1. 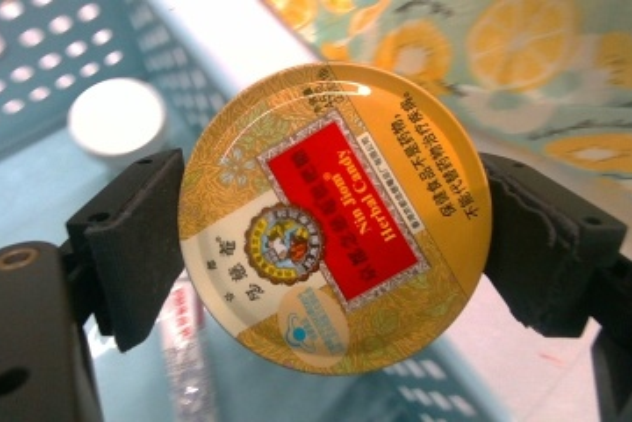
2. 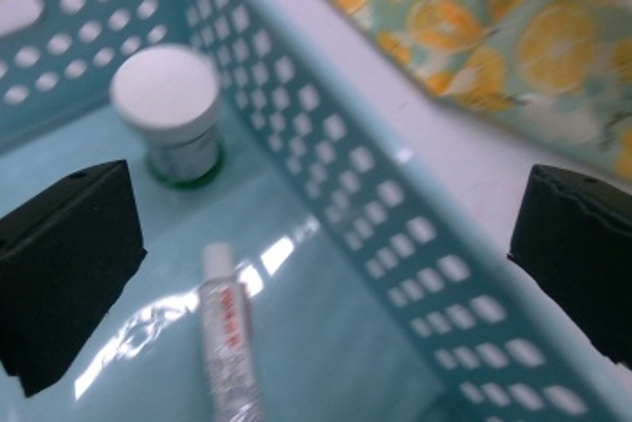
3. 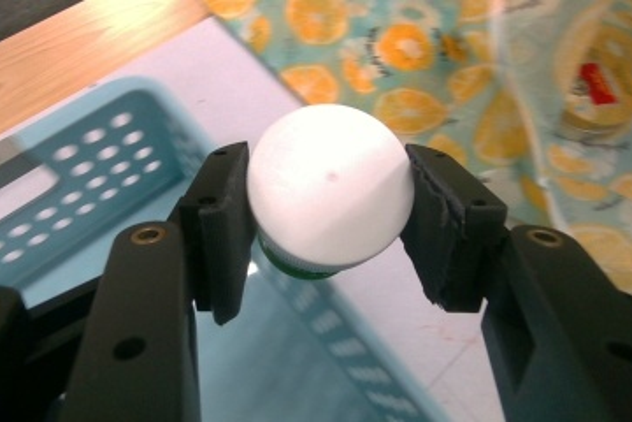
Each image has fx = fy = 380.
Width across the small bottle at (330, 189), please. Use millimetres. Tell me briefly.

Somewhere near 37mm.

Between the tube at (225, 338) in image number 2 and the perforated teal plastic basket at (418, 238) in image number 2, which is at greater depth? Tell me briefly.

The tube is farther.

